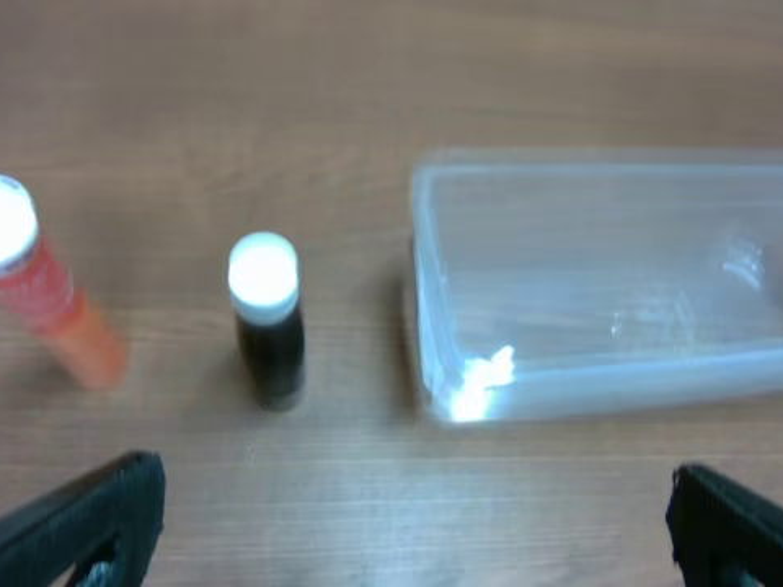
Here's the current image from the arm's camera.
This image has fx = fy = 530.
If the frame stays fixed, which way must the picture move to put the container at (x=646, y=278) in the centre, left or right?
left
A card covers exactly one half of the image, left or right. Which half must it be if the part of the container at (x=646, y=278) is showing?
left
